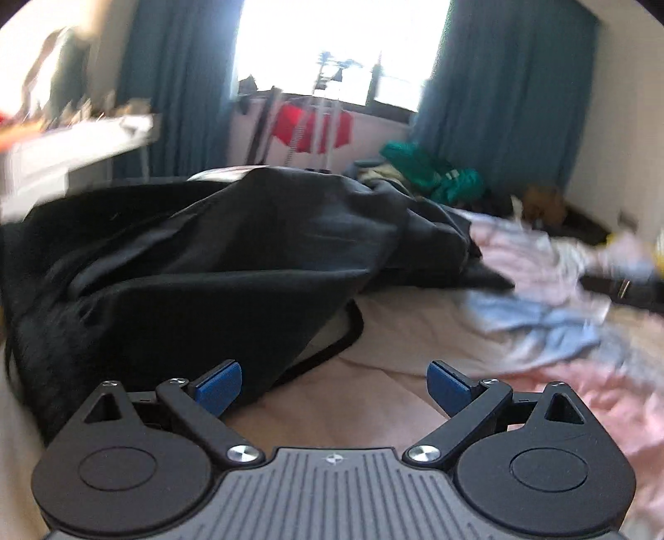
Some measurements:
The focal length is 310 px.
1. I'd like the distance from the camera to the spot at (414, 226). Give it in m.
Around 0.38 m
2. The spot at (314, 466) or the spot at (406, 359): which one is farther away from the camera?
The spot at (406, 359)
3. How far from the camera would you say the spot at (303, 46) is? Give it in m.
Around 1.56 m
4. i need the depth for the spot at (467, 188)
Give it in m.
Around 1.38 m
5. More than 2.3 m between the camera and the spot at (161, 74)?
Nope
